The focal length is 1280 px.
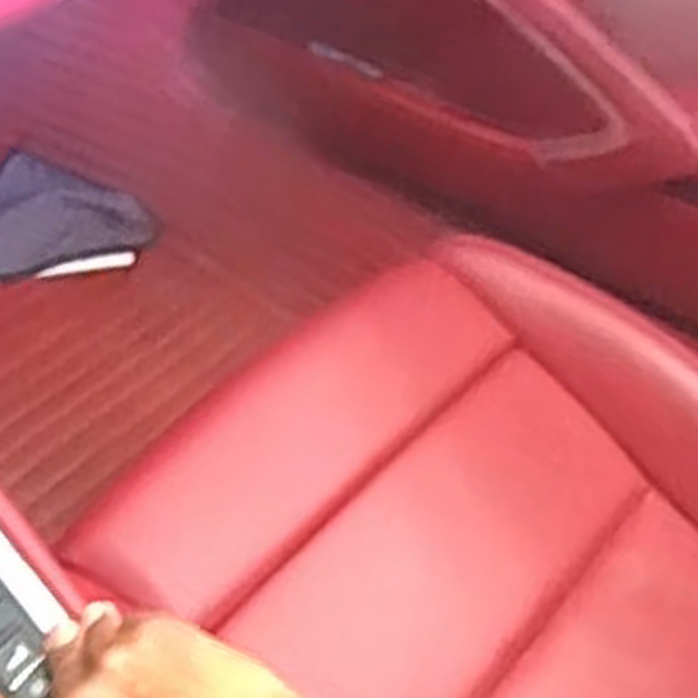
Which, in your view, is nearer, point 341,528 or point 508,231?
point 341,528

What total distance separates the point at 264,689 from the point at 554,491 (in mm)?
414

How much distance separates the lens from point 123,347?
3.836ft

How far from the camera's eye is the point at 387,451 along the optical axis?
82.6cm

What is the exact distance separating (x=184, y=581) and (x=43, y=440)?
1.240 feet

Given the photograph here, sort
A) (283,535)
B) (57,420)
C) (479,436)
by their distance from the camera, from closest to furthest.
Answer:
(283,535)
(479,436)
(57,420)

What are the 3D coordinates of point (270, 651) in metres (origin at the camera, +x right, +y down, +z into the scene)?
(-0.045, 0.169, 0.745)

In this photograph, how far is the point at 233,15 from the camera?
1.131 meters

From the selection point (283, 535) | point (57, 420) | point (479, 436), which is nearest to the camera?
point (283, 535)

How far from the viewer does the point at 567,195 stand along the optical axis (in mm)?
1114

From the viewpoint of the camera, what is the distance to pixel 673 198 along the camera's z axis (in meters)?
1.114

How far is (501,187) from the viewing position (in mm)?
1142

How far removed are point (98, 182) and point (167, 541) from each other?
0.584 meters

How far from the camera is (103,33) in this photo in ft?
3.791

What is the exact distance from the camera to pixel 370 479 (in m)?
0.817

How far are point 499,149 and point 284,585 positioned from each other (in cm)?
50.6

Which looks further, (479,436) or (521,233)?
(521,233)

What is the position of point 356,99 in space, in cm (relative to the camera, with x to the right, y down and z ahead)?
(0.7, -22.3, 113.6)

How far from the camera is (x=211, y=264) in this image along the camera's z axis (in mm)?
1230

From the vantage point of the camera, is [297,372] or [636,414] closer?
[297,372]

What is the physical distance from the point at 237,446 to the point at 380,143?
44.5 centimetres

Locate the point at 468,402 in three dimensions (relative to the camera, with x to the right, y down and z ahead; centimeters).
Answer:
(7.9, 3.5, 87.6)
